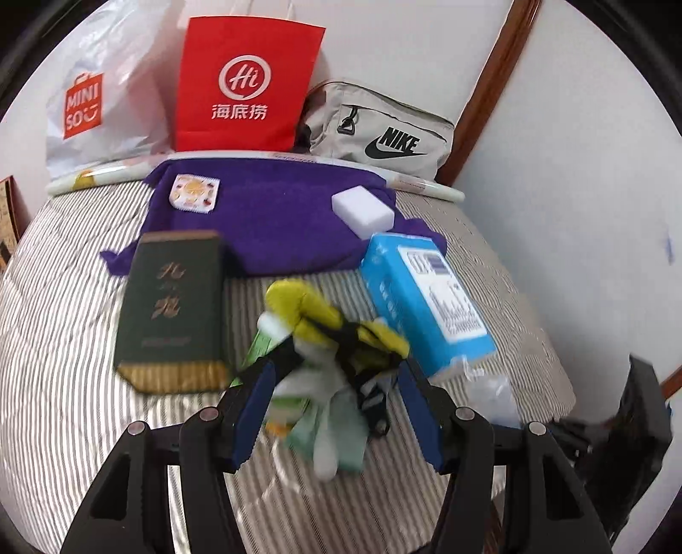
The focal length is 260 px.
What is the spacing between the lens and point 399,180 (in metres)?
0.477

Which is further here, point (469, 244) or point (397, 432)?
point (469, 244)

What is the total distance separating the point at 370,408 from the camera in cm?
19.2

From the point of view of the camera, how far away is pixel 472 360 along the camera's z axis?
0.669 feet

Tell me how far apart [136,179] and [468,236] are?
629mm

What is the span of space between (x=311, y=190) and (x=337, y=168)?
0.217 feet

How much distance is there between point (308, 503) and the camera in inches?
5.78

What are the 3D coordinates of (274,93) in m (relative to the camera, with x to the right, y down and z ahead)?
(-0.106, -0.341, 0.336)

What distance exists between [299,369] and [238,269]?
0.121 metres

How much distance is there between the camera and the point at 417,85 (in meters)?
0.482

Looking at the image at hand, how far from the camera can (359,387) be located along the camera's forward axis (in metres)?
0.187

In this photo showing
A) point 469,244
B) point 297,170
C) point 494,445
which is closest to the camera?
point 494,445

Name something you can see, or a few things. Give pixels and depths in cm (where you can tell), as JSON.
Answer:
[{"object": "red paper bag", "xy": [243, 85], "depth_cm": 30.5}, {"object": "purple towel", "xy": [273, 213], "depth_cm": 32.5}, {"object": "white Miniso bag", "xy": [90, 98]}, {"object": "dark green box", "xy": [171, 307], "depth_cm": 14.5}, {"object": "small patterned packet", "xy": [194, 194], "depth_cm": 28.8}, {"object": "grey Nike bag", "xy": [380, 132], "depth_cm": 42.8}]

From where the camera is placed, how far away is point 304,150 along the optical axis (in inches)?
19.12

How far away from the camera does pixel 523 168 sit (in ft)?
1.607

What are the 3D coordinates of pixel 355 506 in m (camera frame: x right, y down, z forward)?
(0.014, 0.162, 0.154)

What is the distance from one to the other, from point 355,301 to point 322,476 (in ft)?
0.598

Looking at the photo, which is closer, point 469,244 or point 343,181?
point 343,181
